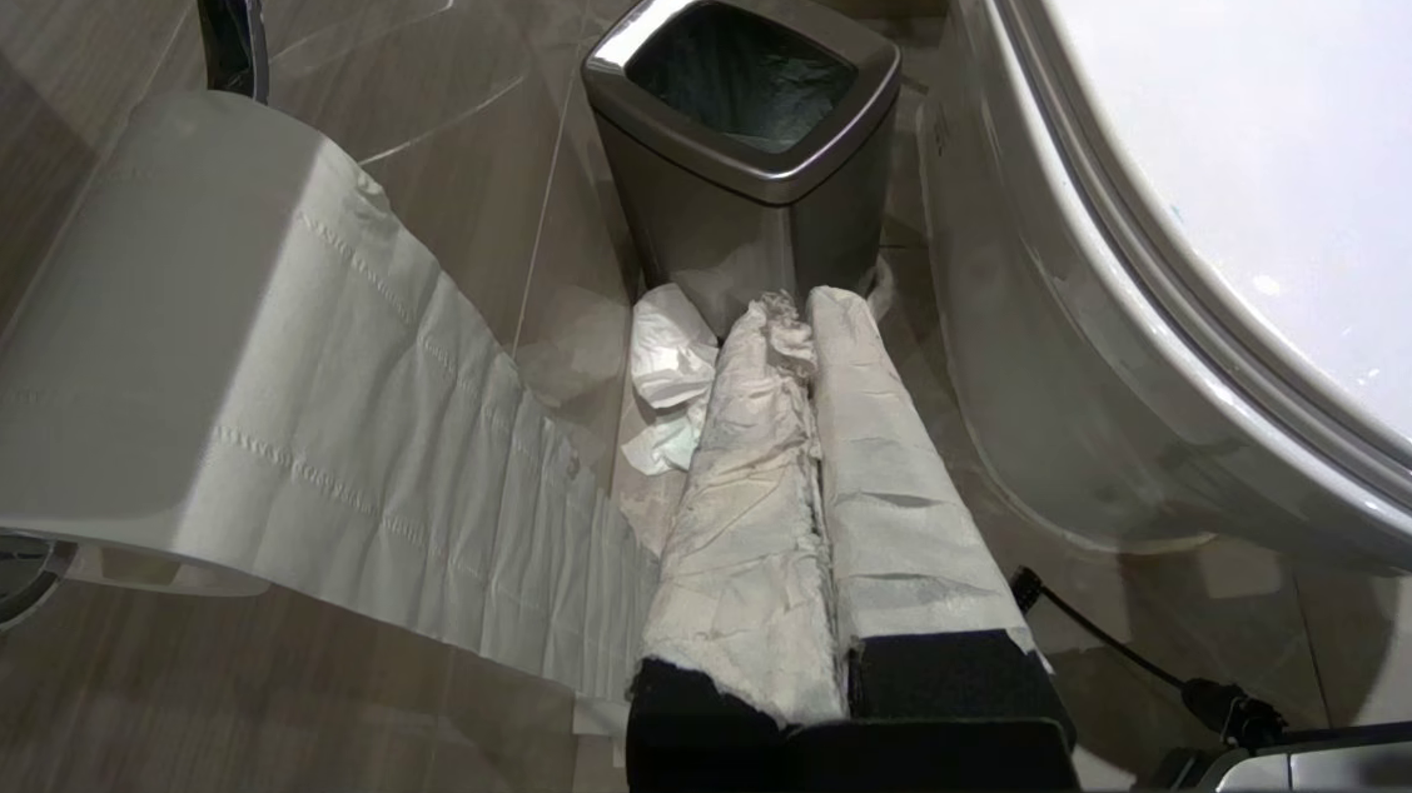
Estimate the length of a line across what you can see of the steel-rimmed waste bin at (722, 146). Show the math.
True size ≈ 24.9 cm
Edge pixels: (615, 180), (900, 91)
Size in pixels = sqrt((900 - 615)^2 + (180 - 91)^2) = 299 px
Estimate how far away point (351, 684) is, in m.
0.37
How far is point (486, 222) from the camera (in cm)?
50.7
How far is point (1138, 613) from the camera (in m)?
0.68
